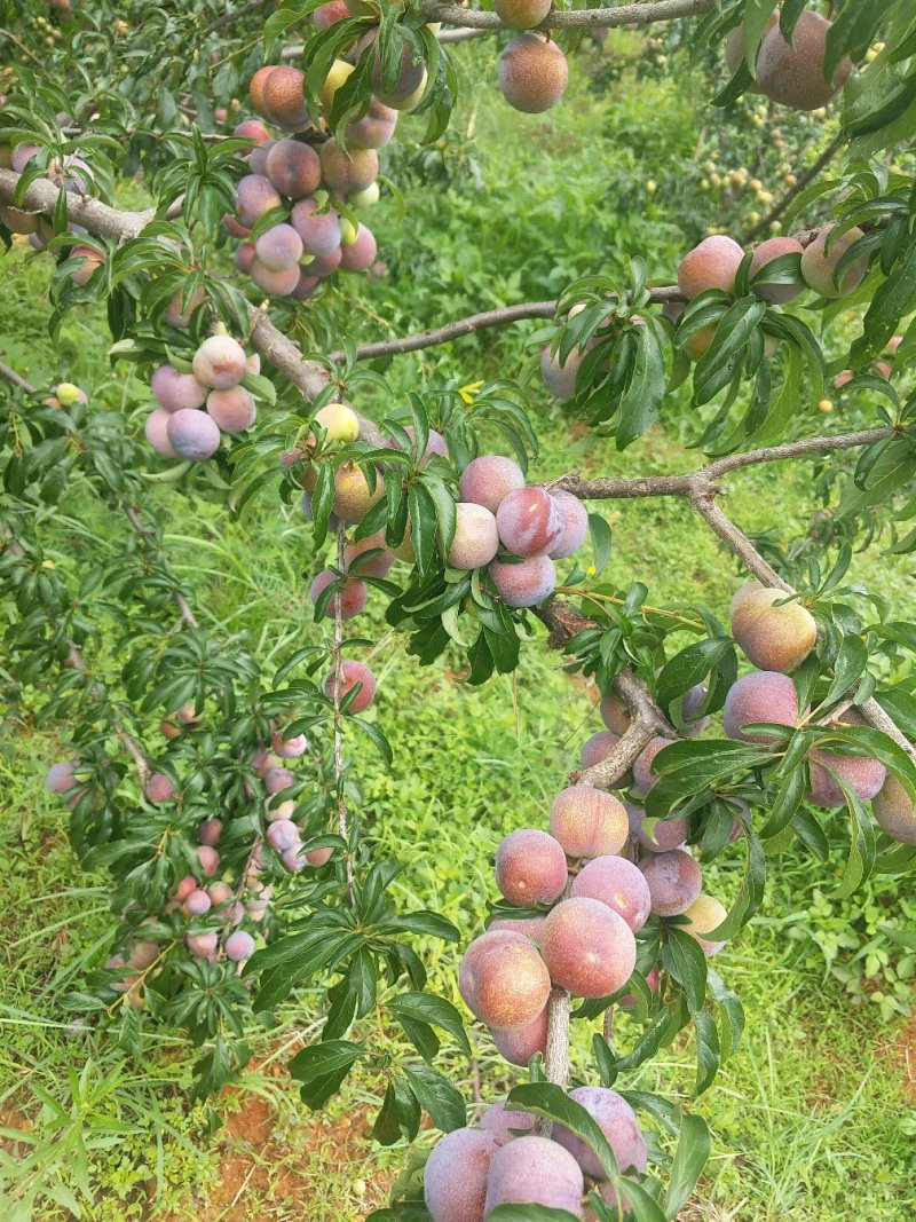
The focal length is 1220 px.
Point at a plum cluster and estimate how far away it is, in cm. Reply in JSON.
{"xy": [529, 1163], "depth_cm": 49.0}
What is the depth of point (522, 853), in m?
0.619
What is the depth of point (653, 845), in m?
0.675
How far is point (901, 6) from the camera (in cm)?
54.4
